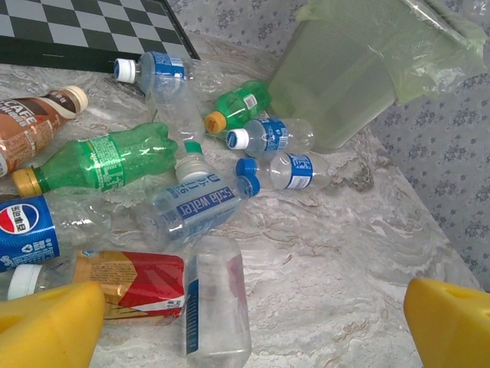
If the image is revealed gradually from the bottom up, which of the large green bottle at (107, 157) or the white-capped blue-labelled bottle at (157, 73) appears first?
The large green bottle.
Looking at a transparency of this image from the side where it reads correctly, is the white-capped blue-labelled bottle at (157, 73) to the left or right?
Left.
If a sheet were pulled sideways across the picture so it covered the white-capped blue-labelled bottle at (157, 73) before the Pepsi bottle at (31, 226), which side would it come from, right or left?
Right.
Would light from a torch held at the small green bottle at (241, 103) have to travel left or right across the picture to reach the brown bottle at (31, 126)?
Left.
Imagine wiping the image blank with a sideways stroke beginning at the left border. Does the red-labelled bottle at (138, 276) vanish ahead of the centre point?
Yes.
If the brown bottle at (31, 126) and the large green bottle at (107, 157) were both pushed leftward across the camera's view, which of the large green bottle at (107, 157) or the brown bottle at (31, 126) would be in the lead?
The brown bottle.
